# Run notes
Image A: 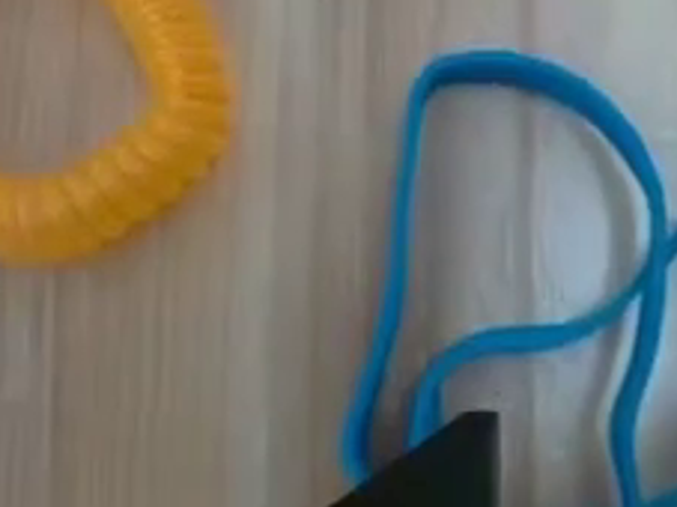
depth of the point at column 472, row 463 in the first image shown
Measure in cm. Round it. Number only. 9
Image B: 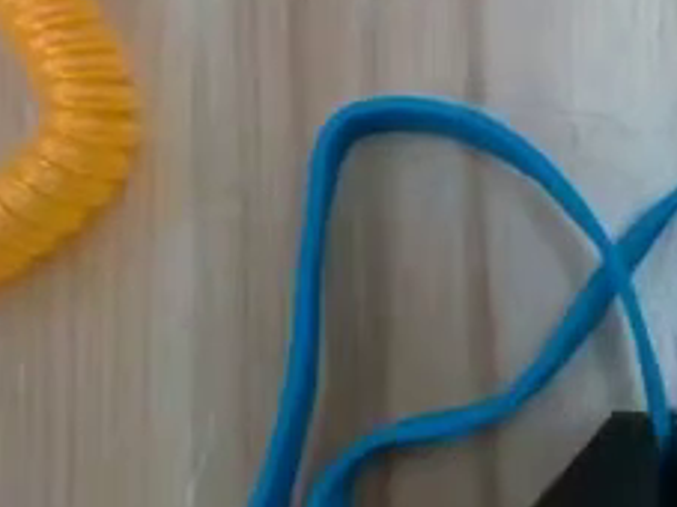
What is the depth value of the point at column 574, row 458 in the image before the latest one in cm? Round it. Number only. 12
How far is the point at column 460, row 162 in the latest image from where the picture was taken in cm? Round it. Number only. 10
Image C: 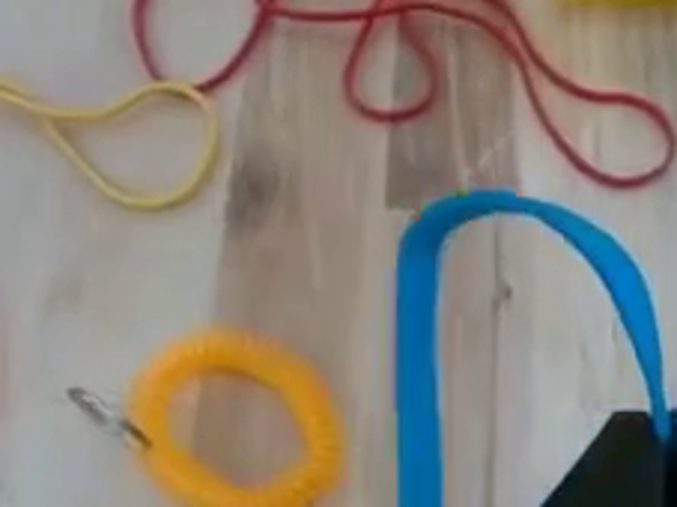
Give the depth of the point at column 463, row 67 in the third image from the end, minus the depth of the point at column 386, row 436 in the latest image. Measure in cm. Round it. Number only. -13
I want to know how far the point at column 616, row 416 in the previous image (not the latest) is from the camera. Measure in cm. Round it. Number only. 10
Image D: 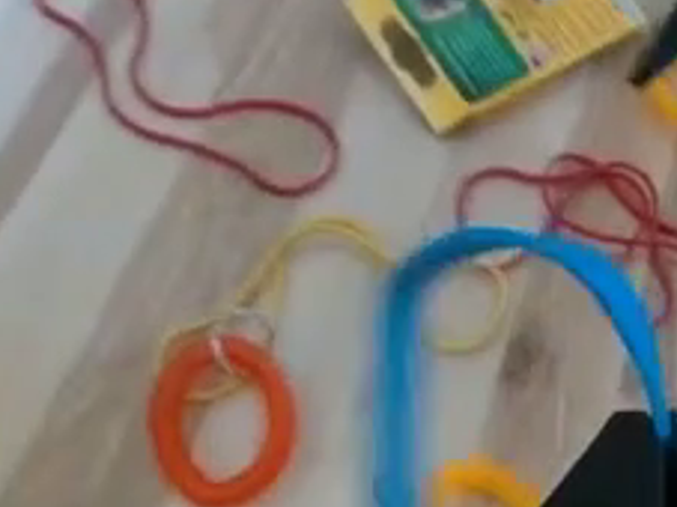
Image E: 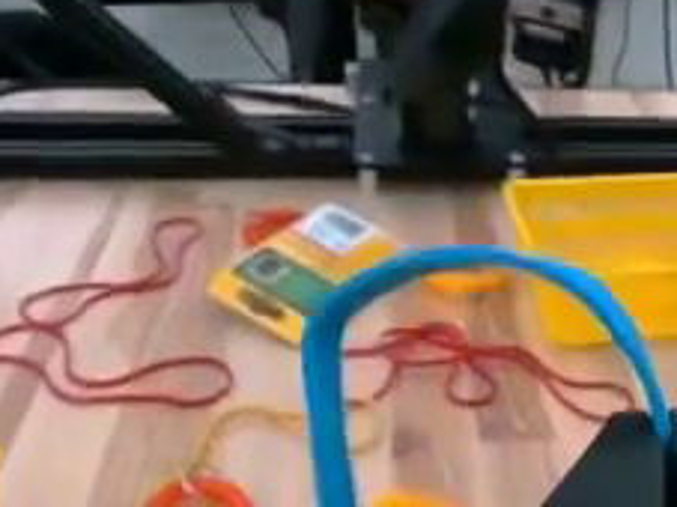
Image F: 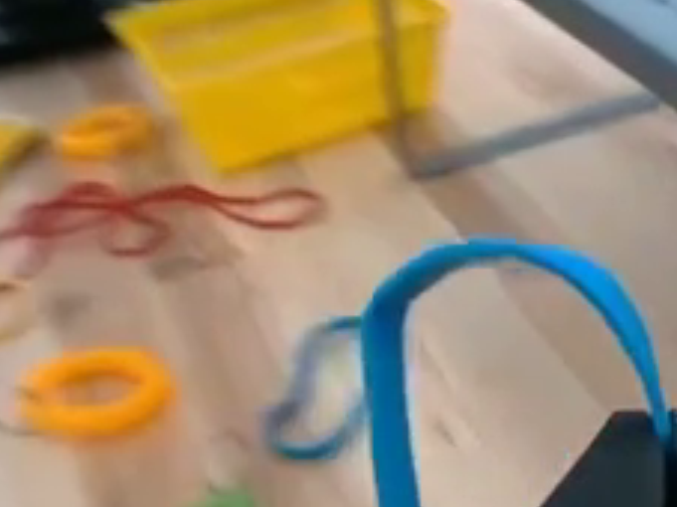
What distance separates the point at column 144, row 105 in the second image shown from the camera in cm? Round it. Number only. 11
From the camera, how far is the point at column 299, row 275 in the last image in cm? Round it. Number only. 45
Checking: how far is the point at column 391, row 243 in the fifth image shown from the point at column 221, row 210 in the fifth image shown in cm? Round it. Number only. 13
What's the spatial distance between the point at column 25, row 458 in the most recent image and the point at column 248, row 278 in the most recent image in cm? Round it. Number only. 12
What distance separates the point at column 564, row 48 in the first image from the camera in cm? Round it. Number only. 13
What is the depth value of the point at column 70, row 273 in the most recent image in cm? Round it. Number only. 48
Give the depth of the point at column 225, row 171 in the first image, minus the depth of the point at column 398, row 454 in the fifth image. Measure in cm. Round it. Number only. -35
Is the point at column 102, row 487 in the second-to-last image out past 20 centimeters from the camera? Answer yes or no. yes
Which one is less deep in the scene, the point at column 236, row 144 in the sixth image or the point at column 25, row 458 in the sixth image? point at column 25, row 458 in the sixth image
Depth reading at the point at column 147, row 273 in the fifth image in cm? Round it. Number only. 63
